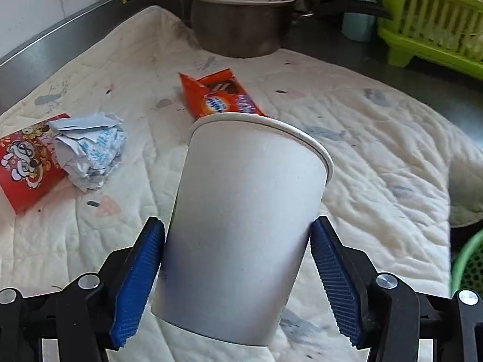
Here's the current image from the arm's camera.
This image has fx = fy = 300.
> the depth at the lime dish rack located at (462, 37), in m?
Maybe 0.388 meters.
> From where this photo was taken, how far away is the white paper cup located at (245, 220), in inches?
The white paper cup located at (245, 220) sits about 4.1 inches away.
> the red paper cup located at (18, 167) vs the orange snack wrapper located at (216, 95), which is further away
The orange snack wrapper, it's more distant.
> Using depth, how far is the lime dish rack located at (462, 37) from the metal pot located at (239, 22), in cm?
Straight line: 39.5 centimeters.
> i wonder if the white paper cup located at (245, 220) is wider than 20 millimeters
Yes
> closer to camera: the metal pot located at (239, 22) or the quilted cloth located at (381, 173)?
The closer one is the quilted cloth.
